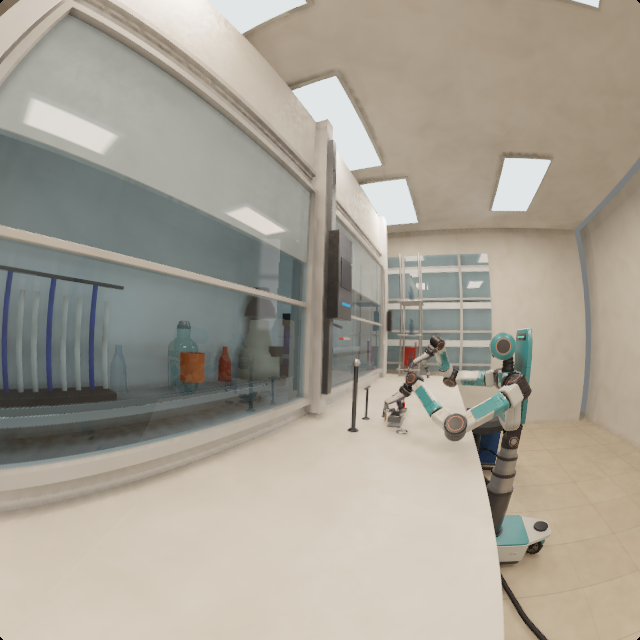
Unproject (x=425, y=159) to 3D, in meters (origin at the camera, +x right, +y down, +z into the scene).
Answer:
(1.113, -1.693, 2.371)

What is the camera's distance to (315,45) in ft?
3.733

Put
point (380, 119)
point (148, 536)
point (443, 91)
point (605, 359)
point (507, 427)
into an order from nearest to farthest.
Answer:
point (148, 536) → point (507, 427) → point (443, 91) → point (380, 119) → point (605, 359)

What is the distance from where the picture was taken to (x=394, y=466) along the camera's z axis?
0.890 meters

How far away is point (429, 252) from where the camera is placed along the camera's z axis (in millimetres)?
4202

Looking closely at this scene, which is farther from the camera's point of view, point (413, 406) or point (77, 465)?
point (413, 406)

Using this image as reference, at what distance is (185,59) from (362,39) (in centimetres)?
118.1

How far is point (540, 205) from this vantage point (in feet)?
8.817

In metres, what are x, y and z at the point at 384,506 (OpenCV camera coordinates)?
(0.183, 0.528, 0.628)

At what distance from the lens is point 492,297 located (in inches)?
145.75

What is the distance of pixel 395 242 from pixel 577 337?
359.7cm

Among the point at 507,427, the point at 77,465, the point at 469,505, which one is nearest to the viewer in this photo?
the point at 77,465

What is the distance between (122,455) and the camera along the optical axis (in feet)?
1.795

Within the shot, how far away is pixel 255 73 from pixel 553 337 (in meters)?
4.887

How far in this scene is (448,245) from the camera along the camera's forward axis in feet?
13.332

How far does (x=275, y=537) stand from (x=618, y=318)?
4.676 metres

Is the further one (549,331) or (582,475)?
(549,331)

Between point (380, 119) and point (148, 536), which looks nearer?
point (148, 536)

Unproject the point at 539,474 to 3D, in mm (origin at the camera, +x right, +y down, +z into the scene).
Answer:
(2167, 1525, 1745)

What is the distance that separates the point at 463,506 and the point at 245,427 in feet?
2.834

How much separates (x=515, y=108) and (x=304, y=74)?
5.688 feet

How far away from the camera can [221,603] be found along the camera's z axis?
0.857 feet

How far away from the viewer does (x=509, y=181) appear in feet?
7.628
